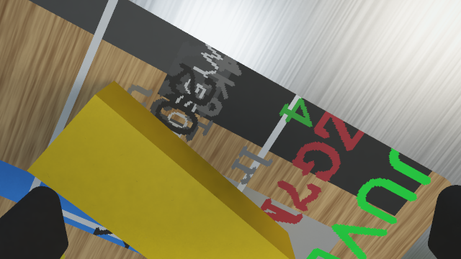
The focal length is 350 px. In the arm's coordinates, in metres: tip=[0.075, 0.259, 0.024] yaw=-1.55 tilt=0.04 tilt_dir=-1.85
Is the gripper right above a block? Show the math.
Block: pixel (153, 186)
Going straight down, the gripper lands at: (238, 151)
Error right in the picture ~ -0.033 m
Error up in the picture ~ -0.003 m
Picture right, in the arm's axes = (cos(yaw), sin(yaw)) = (cos(-1.55), sin(-1.55)) = (0.021, -1.000)
Picture up, in the arm's axes = (-sin(yaw), cos(yaw)) = (1.000, 0.021)
Move = error right * picture right + error up * picture up = -0.033 * (0.021, -1.000) + (-0.003) * (1.000, 0.021) = (-0.004, 0.033) m
New position = tip + move = (0.075, 0.259) + (-0.004, 0.033) = (0.071, 0.292) m
Distance to move = sqrt((-0.004)**2 + 0.033**2) = 0.033 m
Lined up (within 0.02 m)? 0.033 >= 0.02, so no
